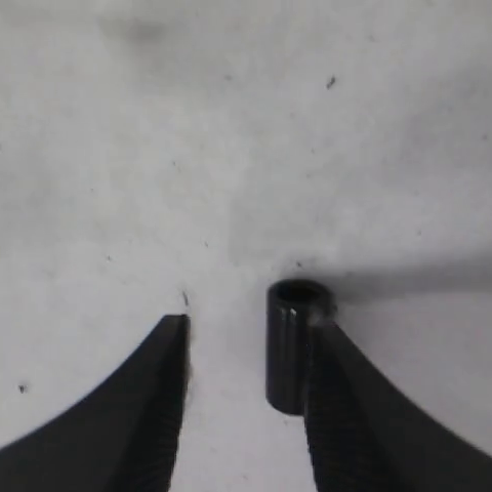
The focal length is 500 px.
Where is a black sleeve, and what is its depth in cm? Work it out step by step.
Pixel: (295, 343)
Edge pixels: (297, 415), (300, 279)
Span in pixels = √((300 − 297)² + (415 − 279)²) = 136 px
Real span ≈ 3.8 cm
Depth = focal length × real span / span in pixels = 500 × 3.8 / 136 = 14.0 cm
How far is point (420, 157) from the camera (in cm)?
12.0
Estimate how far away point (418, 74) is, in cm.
11.4
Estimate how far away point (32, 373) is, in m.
0.195
